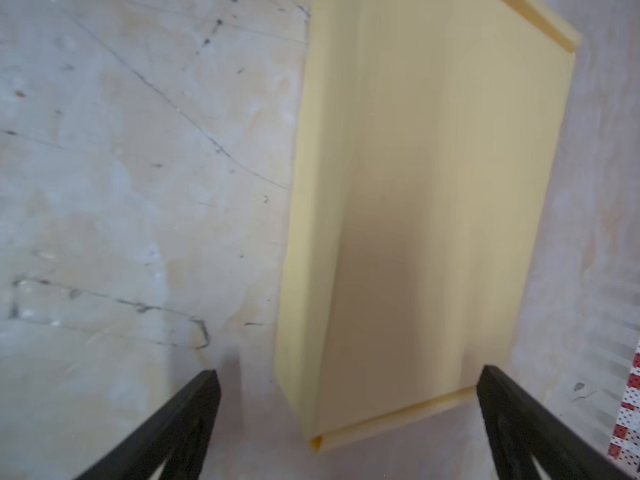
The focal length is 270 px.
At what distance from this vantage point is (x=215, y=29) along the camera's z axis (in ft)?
0.30

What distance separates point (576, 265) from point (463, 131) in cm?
21.3

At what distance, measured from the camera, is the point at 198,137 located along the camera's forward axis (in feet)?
0.32

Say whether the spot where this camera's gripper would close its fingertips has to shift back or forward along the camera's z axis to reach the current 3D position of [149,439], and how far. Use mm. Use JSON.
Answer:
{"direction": "back", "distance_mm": 26}

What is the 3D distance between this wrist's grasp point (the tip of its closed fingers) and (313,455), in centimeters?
7.5

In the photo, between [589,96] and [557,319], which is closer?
[589,96]

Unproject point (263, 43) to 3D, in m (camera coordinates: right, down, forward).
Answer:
(-0.020, -0.066, 0.097)

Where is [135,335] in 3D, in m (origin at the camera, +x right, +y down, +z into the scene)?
(-0.064, 0.031, 0.102)

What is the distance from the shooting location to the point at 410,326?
97mm

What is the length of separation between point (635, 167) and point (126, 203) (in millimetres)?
383

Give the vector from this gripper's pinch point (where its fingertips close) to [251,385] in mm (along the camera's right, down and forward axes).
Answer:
(-38, 11, 27)

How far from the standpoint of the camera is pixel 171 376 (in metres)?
0.11

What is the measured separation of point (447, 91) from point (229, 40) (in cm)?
7.6

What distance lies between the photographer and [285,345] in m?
0.11

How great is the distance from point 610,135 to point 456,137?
0.22m

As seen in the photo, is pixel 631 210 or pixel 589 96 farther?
pixel 631 210

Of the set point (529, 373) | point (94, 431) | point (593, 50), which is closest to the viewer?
point (94, 431)

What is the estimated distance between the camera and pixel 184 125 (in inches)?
3.71

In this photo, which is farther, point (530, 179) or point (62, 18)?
point (530, 179)

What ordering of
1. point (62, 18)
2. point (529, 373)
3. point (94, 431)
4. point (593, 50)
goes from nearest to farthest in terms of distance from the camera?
point (62, 18) < point (94, 431) < point (593, 50) < point (529, 373)

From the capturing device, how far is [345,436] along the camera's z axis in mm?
93

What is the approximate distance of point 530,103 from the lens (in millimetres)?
104

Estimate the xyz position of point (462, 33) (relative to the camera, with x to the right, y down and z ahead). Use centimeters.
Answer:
(4.9, -6.6, 8.6)

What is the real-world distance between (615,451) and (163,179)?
66.1cm

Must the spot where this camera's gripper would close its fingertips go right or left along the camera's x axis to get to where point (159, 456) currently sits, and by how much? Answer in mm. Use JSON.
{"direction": "left", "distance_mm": 48}

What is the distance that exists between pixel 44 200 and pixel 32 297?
0.092 ft

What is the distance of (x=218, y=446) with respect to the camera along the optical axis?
12.3cm
